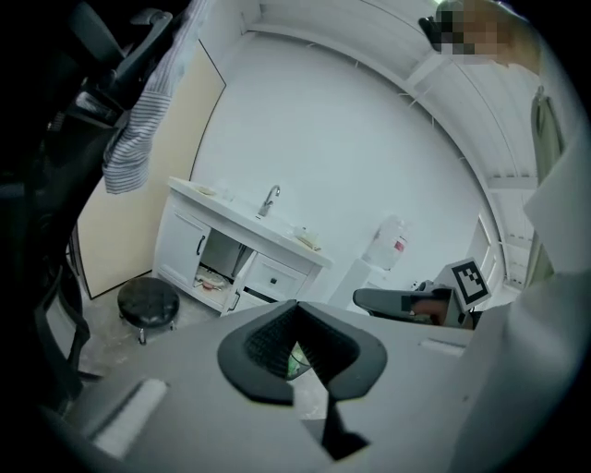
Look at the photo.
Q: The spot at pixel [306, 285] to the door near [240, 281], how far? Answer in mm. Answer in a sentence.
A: Measured point to point, the spot at pixel [306, 285] and the door near [240, 281] are 402 mm apart.
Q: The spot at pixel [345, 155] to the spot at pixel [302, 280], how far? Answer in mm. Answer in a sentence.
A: Measured point to point, the spot at pixel [345, 155] and the spot at pixel [302, 280] are 1041 mm apart.
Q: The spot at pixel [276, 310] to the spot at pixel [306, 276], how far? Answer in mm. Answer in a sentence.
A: Measured point to point, the spot at pixel [276, 310] and the spot at pixel [306, 276] are 675 mm apart.
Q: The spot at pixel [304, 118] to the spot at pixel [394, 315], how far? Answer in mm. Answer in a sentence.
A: Measured point to point, the spot at pixel [304, 118] and the spot at pixel [394, 315] are 1382 mm apart.
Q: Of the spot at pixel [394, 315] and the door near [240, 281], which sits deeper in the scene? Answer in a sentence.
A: Of the spot at pixel [394, 315] and the door near [240, 281], the one farther from the camera is the door near [240, 281].
